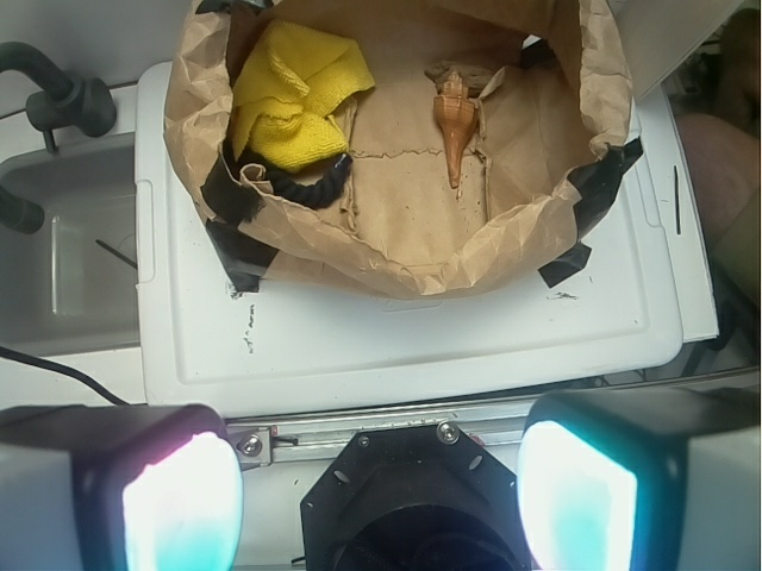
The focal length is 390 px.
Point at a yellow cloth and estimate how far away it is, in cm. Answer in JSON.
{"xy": [293, 88], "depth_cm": 26.3}
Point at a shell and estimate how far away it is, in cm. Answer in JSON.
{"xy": [456, 118], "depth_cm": 28.7}
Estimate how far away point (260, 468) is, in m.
0.288
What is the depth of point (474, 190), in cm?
30.3
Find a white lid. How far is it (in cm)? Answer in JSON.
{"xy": [416, 344], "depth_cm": 29.5}
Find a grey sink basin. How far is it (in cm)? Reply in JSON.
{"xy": [64, 256], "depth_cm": 39.8}
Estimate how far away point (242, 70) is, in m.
0.257
